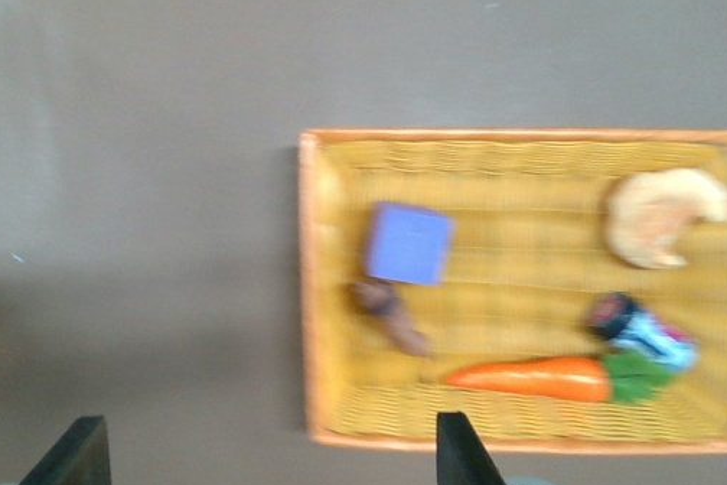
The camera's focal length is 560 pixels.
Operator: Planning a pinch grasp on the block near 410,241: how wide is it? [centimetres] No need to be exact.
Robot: About 7 centimeters.
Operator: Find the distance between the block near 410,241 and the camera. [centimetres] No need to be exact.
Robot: Around 49 centimeters.
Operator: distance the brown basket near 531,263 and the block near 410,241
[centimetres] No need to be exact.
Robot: That's roughly 14 centimeters.
